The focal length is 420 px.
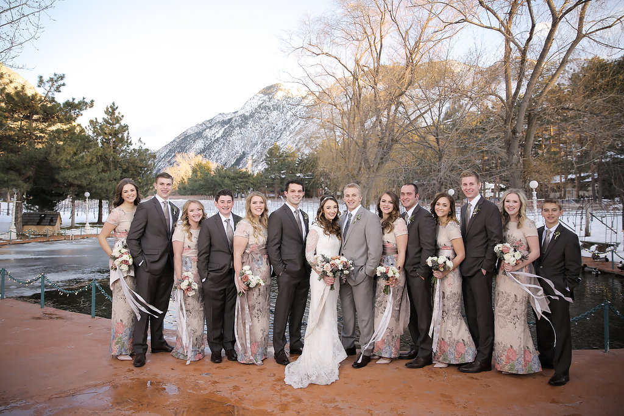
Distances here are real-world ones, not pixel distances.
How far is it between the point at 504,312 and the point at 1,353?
6251 mm

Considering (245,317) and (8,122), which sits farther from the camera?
(8,122)

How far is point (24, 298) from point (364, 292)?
332 inches

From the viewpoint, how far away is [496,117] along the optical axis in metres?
15.1

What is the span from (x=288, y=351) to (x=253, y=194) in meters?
2.21

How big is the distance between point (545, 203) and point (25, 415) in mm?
5764

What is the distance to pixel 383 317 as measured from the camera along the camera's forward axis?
16.8ft

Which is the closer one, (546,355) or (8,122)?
(546,355)

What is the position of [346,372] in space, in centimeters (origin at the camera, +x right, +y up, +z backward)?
(40, -190, -487)

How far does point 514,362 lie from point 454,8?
14399mm

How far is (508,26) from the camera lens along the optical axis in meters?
14.3

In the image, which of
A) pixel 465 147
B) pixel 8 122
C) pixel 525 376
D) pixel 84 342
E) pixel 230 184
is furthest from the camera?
pixel 230 184

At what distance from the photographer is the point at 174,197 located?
6406 cm

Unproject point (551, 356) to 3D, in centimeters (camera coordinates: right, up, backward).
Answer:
(283, -176, -498)

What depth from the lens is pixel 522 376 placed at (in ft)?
15.4

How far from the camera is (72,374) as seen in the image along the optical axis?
4.73 m

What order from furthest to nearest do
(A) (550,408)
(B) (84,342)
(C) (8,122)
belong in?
1. (C) (8,122)
2. (B) (84,342)
3. (A) (550,408)

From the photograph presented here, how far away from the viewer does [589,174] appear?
39.4 metres

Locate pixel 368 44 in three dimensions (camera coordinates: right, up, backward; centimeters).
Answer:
(273, 786, -2019)

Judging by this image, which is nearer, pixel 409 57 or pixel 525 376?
pixel 525 376

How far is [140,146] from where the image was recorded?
139 ft

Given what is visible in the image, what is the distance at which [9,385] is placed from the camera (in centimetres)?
441

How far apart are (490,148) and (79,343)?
1294 centimetres
